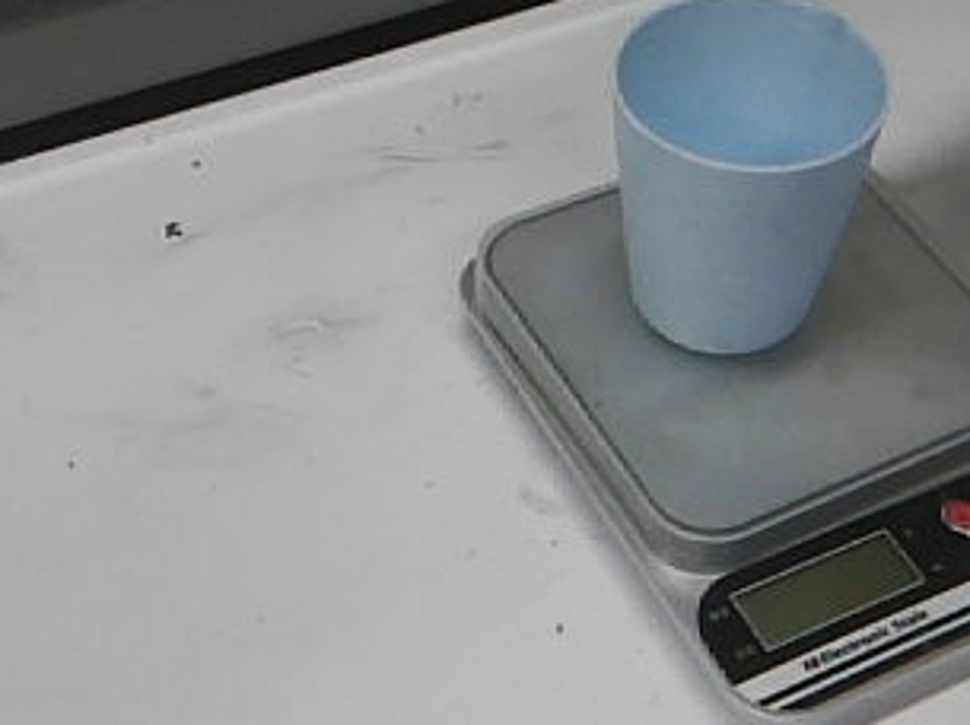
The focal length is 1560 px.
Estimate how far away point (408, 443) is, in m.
0.50
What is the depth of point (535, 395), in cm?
48.4
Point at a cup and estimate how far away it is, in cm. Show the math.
Pixel: (748, 100)
Edge pixels: (621, 174), (863, 174)
Apparent span = 863 - 621 = 242 px
Real span ~ 6.5 cm
Depth = focal length * real span / apparent span = 1560 * 6.5 / 242 = 41.9 cm
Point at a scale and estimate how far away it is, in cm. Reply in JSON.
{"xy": [863, 510], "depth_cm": 46.1}
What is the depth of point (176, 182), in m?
0.57
